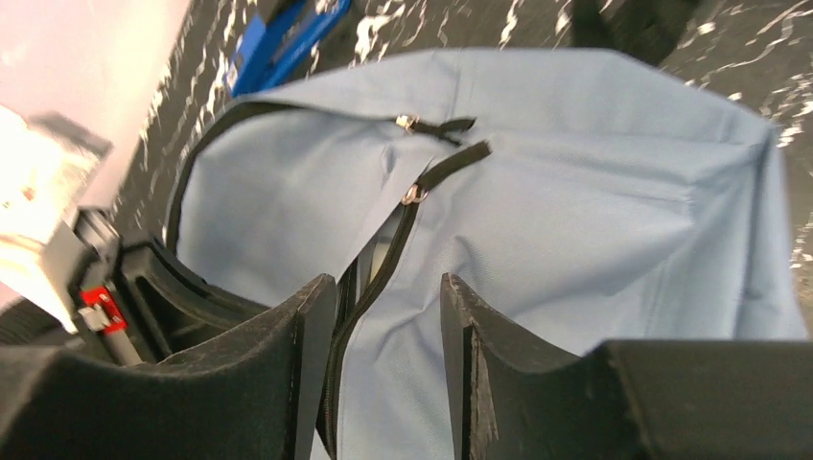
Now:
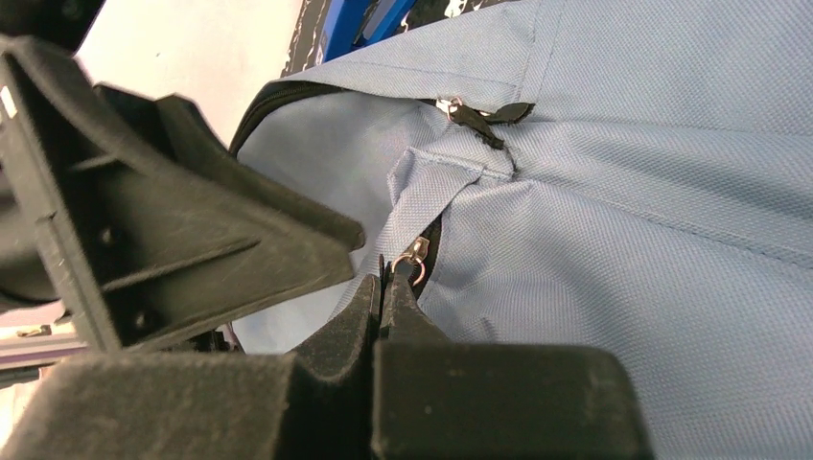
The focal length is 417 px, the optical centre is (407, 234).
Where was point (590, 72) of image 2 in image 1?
[497, 100]
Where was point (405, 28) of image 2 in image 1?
[314, 59]
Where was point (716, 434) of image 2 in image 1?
[599, 275]
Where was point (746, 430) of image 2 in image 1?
[610, 270]
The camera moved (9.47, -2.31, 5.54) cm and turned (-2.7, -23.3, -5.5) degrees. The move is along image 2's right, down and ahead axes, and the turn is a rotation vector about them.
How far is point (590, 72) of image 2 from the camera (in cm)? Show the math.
Same point in image 1: (497, 100)
Lens distortion: small
Without the rotation = (497, 100) rotated by (2.7, 23.3, 5.5) degrees = (726, 68)
Disparity in x = 726 - 590 = 136 px
Pixels from centre = 726 - 407 = 319 px
Depth = (focal length * move right - pixels from centre * move ahead) / disparity = (417 * 9.47 - 319 * 5.54) / 136 = (3948.99 - 1767.26) / 136 = 2181.73 / 136 = 16.0 cm
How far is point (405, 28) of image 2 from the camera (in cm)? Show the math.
Same point in image 1: (314, 59)
Lens distortion: small
Without the rotation = (314, 59) rotated by (2.7, 23.3, 5.5) degrees = (504, 35)
Disparity in x = 504 - 405 = 99 px
Pixels from centre = 504 - 407 = 97 px
Depth = (focal length * move right - pixels from centre * move ahead) / disparity = (417 * 9.47 - 97 * 5.54) / 99 = (3948.99 - 537.38) / 99 = 3411.61 / 99 = 34.5 cm
